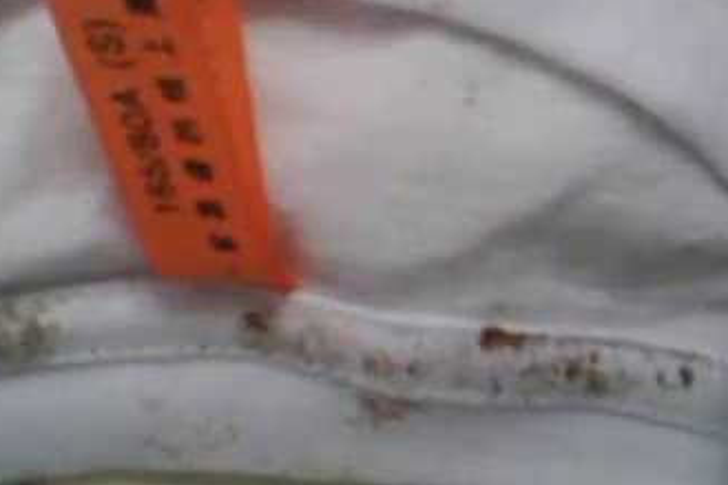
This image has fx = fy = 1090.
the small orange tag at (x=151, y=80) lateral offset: left by 0.019 m
